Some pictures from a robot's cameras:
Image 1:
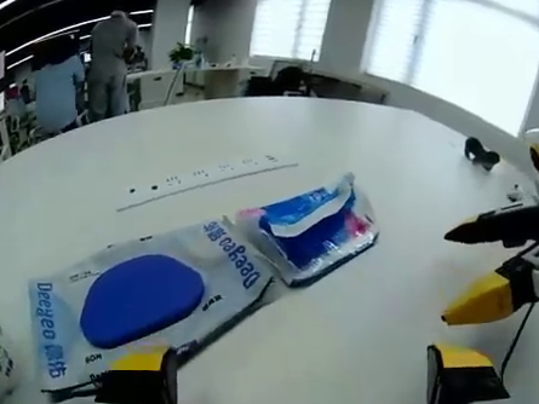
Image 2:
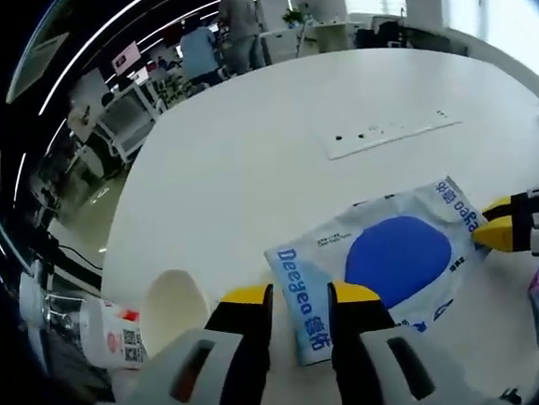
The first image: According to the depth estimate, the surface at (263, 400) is 5.1 inches from the camera.
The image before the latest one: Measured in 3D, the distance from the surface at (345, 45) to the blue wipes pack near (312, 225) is 117.7 inches.
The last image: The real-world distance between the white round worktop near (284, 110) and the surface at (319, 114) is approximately 2.9 inches.
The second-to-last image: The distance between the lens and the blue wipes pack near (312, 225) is 8.6 inches.
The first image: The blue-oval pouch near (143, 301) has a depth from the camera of 6.7 inches.
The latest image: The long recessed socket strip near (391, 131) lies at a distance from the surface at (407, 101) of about 5.2 inches.
